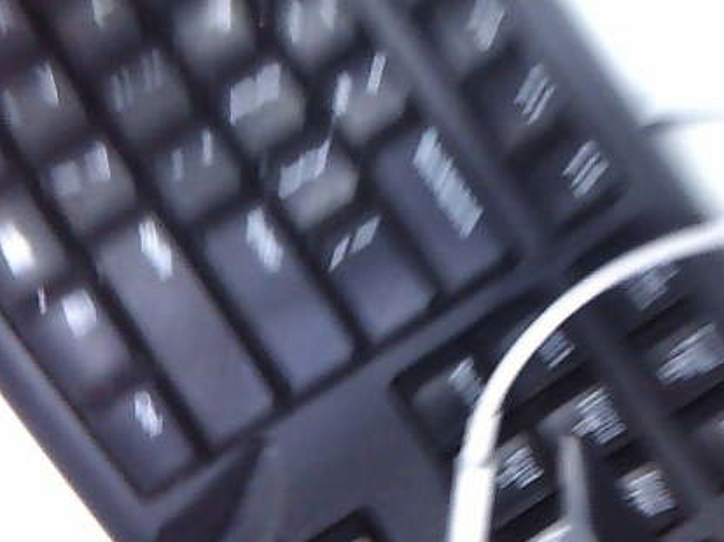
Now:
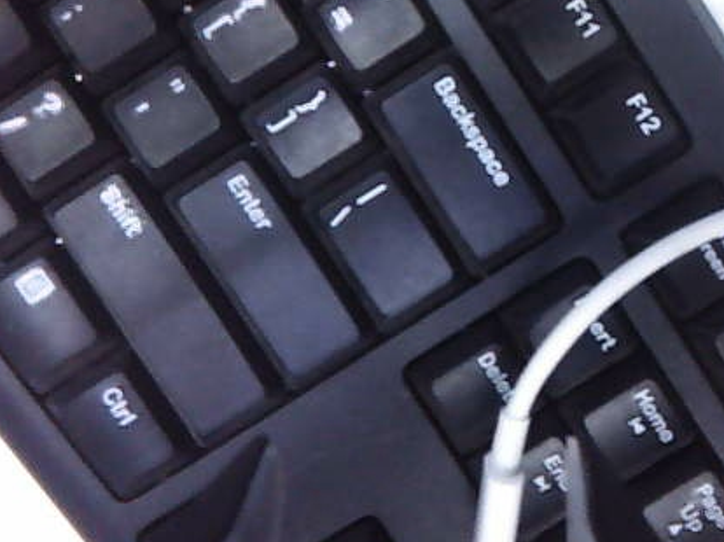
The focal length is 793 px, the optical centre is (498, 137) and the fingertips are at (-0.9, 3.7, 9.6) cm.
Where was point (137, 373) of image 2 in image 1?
[165, 388]
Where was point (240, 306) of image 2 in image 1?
[253, 331]
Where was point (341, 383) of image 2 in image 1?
[337, 394]
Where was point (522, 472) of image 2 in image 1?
[493, 465]
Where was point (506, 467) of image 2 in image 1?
[476, 461]
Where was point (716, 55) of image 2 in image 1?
[639, 124]
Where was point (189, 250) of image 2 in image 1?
[212, 284]
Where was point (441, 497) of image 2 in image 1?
[422, 491]
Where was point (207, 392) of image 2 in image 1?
[222, 404]
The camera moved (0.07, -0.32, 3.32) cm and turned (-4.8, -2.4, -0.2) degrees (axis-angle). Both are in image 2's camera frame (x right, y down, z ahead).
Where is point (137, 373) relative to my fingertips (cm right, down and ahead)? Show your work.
Same point in image 1: (165, 388)
Lens distortion: small
With the camera's turn undone = (165, 388) rotated by (4.8, 2.4, 0.2) degrees = (210, 312)
Parallax in x = 210 − 137 = 73 px
Pixels from centre = 210 − 498 = -288 px
Depth = (focal length × move right − pixels from centre × move ahead) ÷ parallax = (793 × 0.07 − (-288) × 3.32) ÷ 73 = (55.51 − (-956.16)) ÷ 73 = 1011.67 ÷ 73 = 13.9 cm
Right of the camera = (x − centre x) × depth ÷ focal length = (137 − 498) × 13.9 ÷ 793 = -6.3 cm
Down from the camera = (y − centre y) × depth ÷ focal length = (373 − 137) × 13.9 ÷ 793 = 4.1 cm
From the fingertips = (right, down, depth) − fingertips = (-6.3, 4.1, 13.9) − (-0.9, 3.7, 9.6) = (-5.4, 0.4, 4.3) cm
Would the fingertips close on that exact spot? no
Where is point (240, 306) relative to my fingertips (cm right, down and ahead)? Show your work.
Same point in image 1: (253, 331)
Lens distortion: small
With the camera's turn undone = (253, 331) rotated by (4.8, 2.4, 0.2) degrees = (292, 259)
Parallax in x = 292 − 240 = 52 px
Pixels from centre = 292 − 498 = -206 px
Depth = (focal length × move right − pixels from centre × move ahead) ÷ parallax = (793 × 0.07 − (-206) × 3.32) ÷ 52 = (55.51 − (-683.92)) ÷ 52 = 739.43 ÷ 52 = 14.2 cm
Right of the camera = (x − centre x) × depth ÷ focal length = (240 − 498) × 14.2 ÷ 793 = -4.6 cm
Down from the camera = (y − centre y) × depth ÷ focal length = (306 − 137) × 14.2 ÷ 793 = 3.0 cm
From the fingertips = (right, down, depth) − fingertips = (-4.6, 3.0, 14.2) − (-0.9, 3.7, 9.6) = (-3.7, -0.7, 4.6) cm
Would the fingertips close on that exact spot? no
